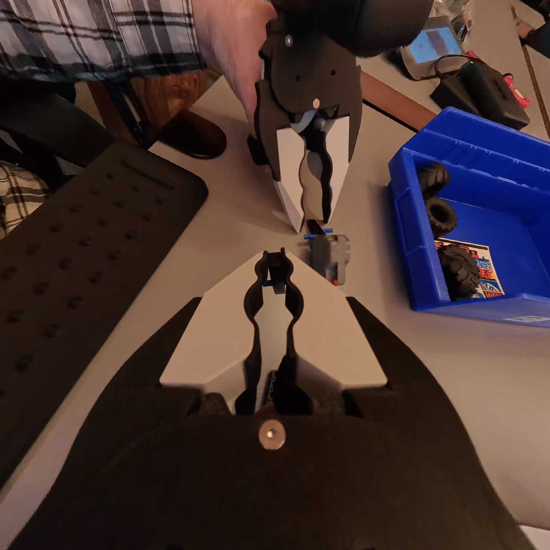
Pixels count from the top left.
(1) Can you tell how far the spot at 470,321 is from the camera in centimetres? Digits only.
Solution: 28.0
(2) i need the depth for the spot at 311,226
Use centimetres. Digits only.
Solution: 26.5
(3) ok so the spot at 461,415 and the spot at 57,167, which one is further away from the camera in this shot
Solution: spot at 57,167
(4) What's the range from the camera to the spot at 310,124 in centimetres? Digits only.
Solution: 22.1
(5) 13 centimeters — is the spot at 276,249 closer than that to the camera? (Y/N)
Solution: N
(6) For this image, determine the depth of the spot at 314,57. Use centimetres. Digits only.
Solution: 16.9
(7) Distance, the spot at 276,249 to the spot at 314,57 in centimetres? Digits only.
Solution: 15.6
